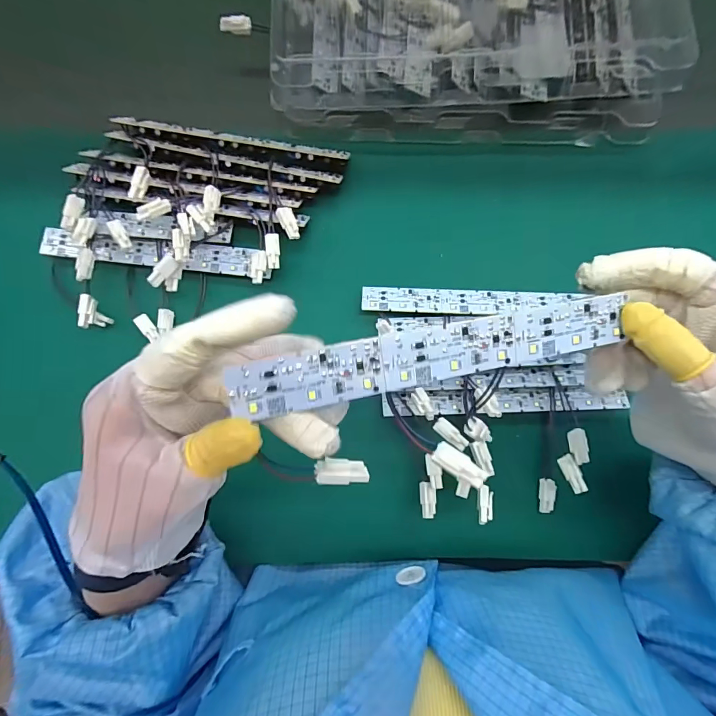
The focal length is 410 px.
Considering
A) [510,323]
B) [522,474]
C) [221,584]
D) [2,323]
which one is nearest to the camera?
[510,323]

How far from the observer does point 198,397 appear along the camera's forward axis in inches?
6.81

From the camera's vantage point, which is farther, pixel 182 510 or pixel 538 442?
pixel 538 442

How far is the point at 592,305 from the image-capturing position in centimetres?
19.6

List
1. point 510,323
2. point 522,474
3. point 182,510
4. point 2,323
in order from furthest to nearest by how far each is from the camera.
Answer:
point 2,323
point 522,474
point 510,323
point 182,510

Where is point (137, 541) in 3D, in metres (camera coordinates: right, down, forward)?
(-0.094, 0.078, 0.176)

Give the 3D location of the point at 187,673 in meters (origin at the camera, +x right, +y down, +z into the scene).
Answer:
(-0.108, 0.199, 0.259)

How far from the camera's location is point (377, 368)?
0.568ft

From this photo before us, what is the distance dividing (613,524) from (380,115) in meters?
0.381

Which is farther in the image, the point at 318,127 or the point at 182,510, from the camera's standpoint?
the point at 318,127

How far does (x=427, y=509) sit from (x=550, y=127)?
32.7 cm

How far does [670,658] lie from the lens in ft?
0.934

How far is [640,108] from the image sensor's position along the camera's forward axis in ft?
1.140

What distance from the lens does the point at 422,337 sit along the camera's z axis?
177mm

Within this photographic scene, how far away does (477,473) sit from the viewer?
0.182 metres

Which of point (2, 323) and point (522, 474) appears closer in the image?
point (522, 474)

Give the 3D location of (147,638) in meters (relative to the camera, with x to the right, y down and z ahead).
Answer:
(-0.108, 0.144, 0.211)

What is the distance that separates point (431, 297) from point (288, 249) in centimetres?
12.8

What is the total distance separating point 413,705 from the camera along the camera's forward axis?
0.183 metres

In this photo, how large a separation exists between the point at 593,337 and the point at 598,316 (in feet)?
0.033

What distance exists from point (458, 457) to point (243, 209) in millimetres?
266

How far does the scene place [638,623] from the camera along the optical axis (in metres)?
0.298

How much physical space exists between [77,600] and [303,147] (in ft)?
1.131
